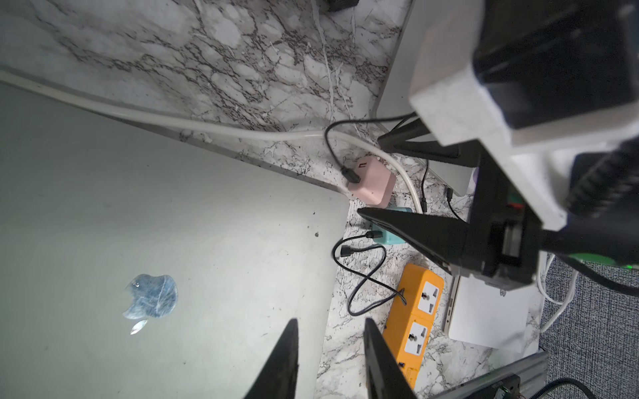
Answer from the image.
Is the fingertip distance to the laptop seen at 487,315 shorter than 0.9 m? Write 1 for yes and 0 for no. 1
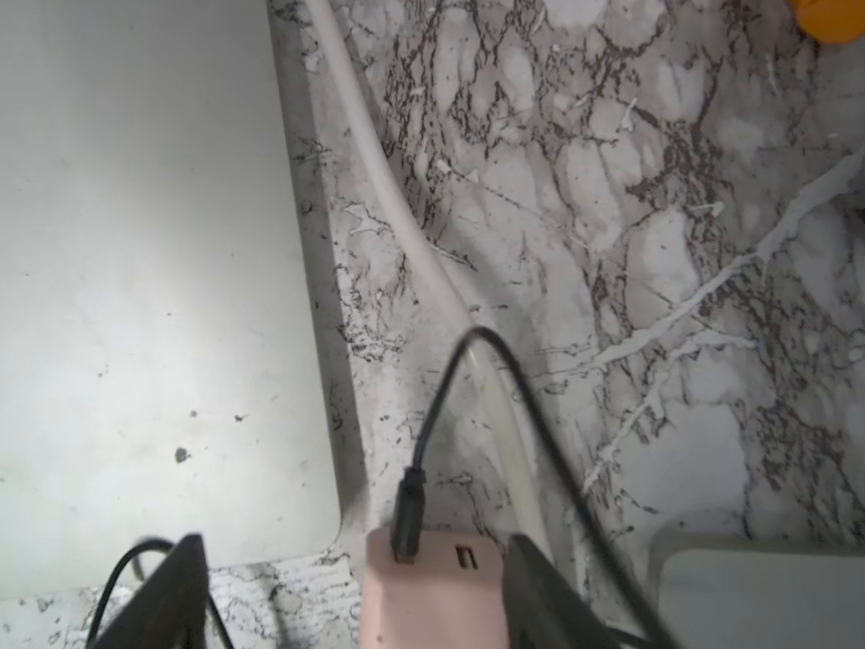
Is the fingertip distance to the laptop charger seen at 434,621 shorter than 0.02 m? Write 1 for yes and 0 for no. 0
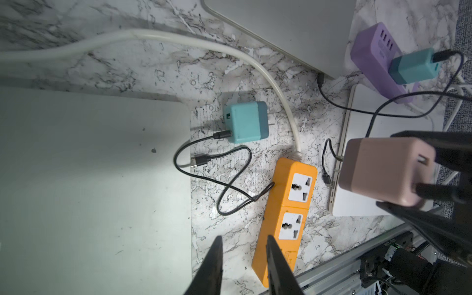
Is the fingertip distance to the purple power strip seen at 374,51 shorter than 0.7 m? Write 1 for yes and 0 for no. 1
